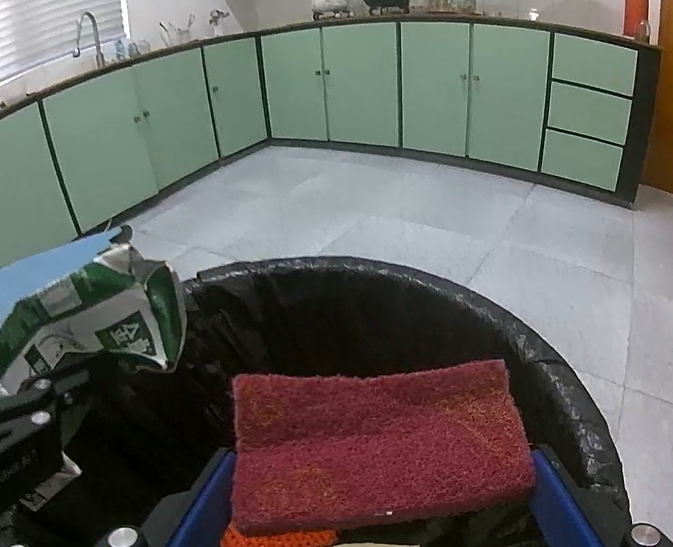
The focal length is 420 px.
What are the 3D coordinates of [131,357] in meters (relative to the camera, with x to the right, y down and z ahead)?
(-0.094, 0.035, 0.172)

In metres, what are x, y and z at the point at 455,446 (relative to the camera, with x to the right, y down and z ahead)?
(0.032, 0.047, 0.104)

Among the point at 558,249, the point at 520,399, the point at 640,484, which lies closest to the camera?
the point at 520,399

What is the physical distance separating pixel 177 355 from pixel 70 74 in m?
2.245

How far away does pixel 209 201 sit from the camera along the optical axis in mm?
1930

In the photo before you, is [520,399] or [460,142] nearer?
[520,399]

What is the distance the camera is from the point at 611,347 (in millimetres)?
892

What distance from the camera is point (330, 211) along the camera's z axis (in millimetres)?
1660

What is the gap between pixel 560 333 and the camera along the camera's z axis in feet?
3.147

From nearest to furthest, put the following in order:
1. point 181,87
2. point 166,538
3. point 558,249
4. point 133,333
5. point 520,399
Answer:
point 166,538
point 133,333
point 520,399
point 558,249
point 181,87

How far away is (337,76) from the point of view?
2.125 metres

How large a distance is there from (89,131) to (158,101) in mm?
402

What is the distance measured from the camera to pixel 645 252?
126.2 centimetres

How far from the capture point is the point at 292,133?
250.5 cm

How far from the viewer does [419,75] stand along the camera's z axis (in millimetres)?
1875

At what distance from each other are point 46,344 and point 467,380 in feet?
0.595

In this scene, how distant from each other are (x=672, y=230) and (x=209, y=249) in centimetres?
193.6

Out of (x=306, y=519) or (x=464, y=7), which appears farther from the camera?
(x=464, y=7)

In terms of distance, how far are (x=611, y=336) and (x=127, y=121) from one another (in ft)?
6.989

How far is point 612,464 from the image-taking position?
0.483ft

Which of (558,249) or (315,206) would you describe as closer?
(558,249)

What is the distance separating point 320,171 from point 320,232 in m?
0.686

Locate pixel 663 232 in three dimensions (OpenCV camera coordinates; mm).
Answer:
(1378, -237, 1393)
